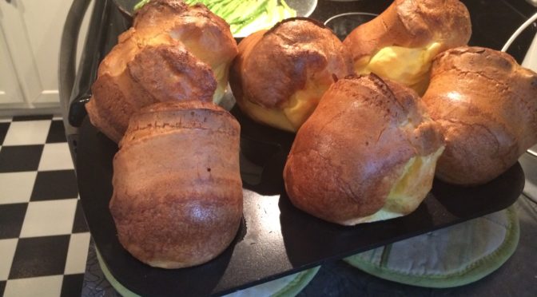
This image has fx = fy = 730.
From where the picture was taken, the black tile @ (40, 256) is about two hundred thirty-nine centimetres away.
From where the picture was taken, the white tile @ (49, 218) is about two hundred fifty-three centimetres away.
The depth offset of pixel (37, 215) relative to pixel (423, 22) is one hundred twenty-three centimetres.
Measured from the camera, pixel (531, 174) is one hundred forty-two centimetres away.
